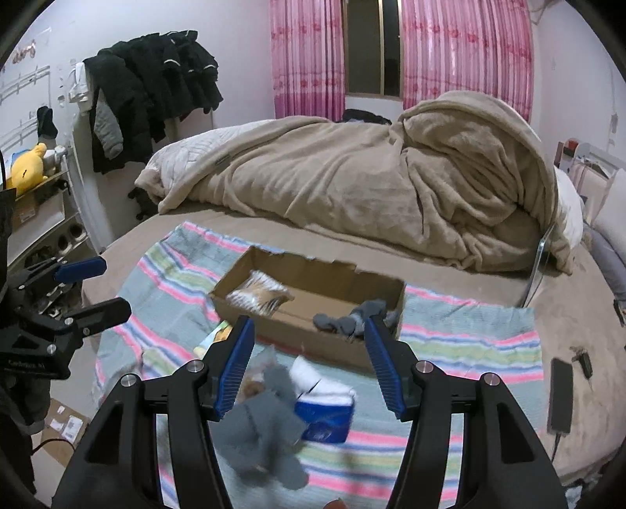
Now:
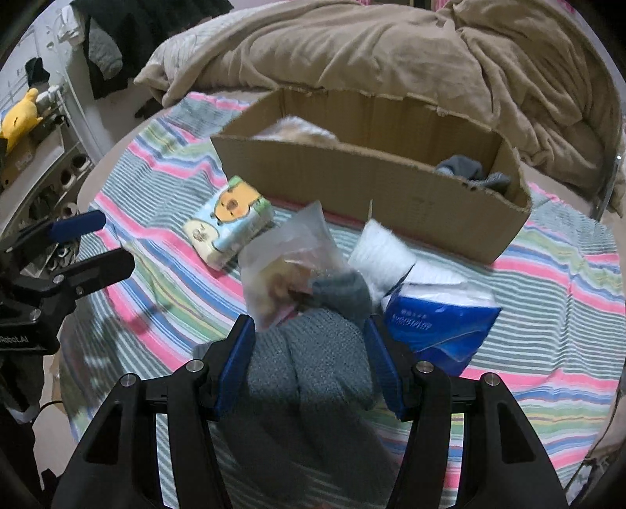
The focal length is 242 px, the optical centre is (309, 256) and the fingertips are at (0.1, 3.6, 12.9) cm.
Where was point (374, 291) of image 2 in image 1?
[297, 392]
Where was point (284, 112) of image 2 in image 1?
[255, 264]
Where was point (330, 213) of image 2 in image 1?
[282, 345]
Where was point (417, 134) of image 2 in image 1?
[342, 284]
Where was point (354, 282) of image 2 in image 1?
[288, 386]
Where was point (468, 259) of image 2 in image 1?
[363, 371]
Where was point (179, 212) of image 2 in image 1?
[185, 334]
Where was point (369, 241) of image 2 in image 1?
[295, 370]
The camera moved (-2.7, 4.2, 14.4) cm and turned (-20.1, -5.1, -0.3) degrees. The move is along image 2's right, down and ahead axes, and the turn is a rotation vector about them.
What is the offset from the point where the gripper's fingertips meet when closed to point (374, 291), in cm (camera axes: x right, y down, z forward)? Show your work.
Same point in image 1: (297, 392)
Lens distortion: significant, but it mostly cancels in the depth
With the camera's turn undone = (297, 392) rotated by (20.1, 5.1, 0.3) degrees = (318, 295)
Shift in x = 318 − 374 = -56 px
Pixels from centre = 318 − 309 = 9 px
Depth = (focal length × move right − pixels from centre × move ahead) ÷ shift = (242 × (-2.7) − 9 × 14.4) ÷ (-56) = (-653.4 − 129.6) ÷ (-56) = -783 ÷ (-56) = 14.0 cm
Right of the camera ≈ 3.9 cm
Down from the camera ≈ 2.1 cm
From the fingertips = (right, down, depth) − fingertips = (3.9, 2.1, 14.0) − (0.1, 3.6, 12.9) = (3.8, -1.5, 1.1) cm
Would the fingertips close on that exact spot? maybe
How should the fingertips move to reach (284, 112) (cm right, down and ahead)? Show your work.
Same point in image 1: (255, 264)
Lens distortion: too large to triangulate
Depth by eye ≈ 25.2 cm
Right of the camera ≈ -3.0 cm
Down from the camera ≈ -17.2 cm
From the fingertips = (right, down, depth) − fingertips = (-3.0, -17.2, 25.2) − (0.1, 3.6, 12.9) = (-3.1, -20.8, 12.3) cm
Would the fingertips close on that exact spot? no
